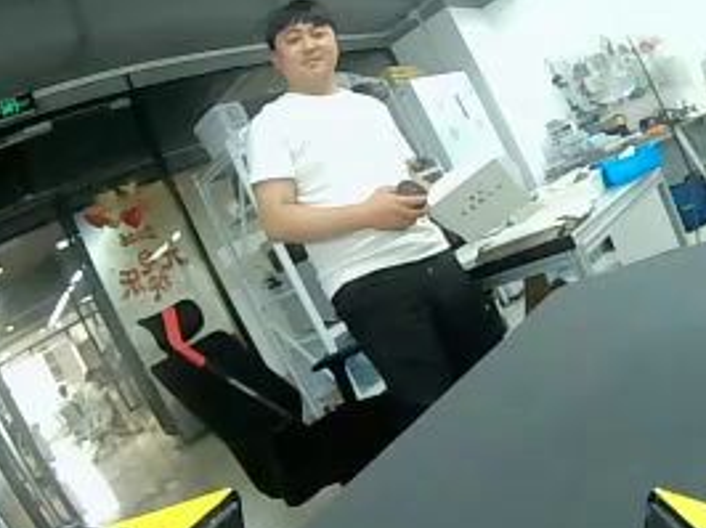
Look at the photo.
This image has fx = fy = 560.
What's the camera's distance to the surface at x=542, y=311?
The depth is 81 cm.

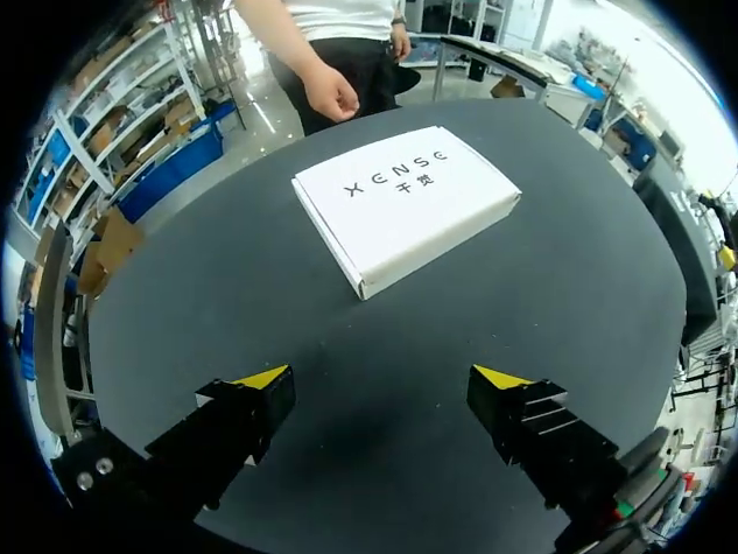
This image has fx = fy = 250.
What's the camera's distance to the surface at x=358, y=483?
The depth is 16 cm.

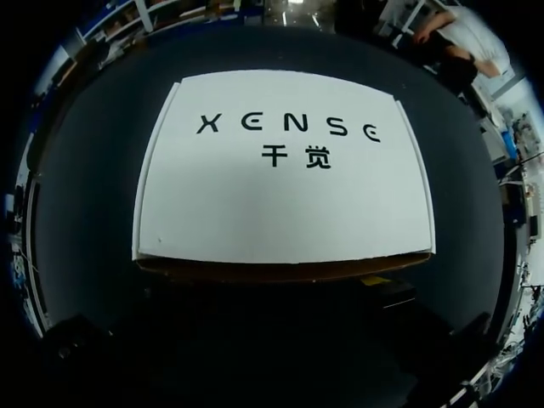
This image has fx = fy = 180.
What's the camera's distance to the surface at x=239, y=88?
The depth is 10 cm.

